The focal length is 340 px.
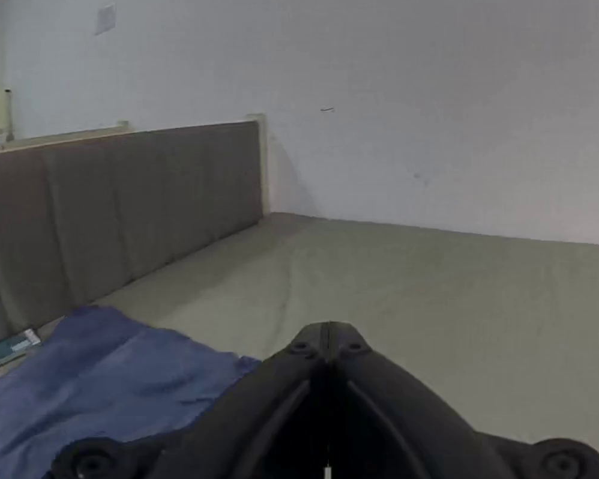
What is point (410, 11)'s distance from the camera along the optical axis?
863mm

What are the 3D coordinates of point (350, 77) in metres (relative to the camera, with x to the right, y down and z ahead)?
(0.165, -0.534, 1.034)

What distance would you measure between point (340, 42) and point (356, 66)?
4.05 inches

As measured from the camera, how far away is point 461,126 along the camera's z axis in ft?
3.048

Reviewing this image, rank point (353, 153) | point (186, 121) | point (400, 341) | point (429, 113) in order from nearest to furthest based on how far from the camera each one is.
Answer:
point (400, 341), point (429, 113), point (353, 153), point (186, 121)

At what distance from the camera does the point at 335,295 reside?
2.360 ft

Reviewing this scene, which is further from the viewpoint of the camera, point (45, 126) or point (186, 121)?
point (45, 126)

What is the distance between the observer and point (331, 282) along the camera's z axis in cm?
77.6

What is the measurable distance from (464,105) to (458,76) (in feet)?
0.302

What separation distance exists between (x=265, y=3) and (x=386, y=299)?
1.117 meters

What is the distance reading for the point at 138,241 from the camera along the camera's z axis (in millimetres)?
800

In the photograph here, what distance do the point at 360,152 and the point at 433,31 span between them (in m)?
0.471

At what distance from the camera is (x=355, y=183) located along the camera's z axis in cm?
115.7

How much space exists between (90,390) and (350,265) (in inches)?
25.14

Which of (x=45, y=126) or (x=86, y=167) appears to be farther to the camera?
(x=45, y=126)

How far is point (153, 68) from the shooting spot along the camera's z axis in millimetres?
1417

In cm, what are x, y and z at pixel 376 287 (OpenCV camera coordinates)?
(16.8, 11.0, 74.3)

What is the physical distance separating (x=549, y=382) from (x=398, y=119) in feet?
2.850

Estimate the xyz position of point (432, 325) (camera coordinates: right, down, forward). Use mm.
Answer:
(242, 165, 593)

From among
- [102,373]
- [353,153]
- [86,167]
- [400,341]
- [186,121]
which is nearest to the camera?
[102,373]

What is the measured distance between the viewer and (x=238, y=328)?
24.39 inches

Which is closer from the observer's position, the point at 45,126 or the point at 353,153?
the point at 353,153

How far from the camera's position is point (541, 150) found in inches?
32.87
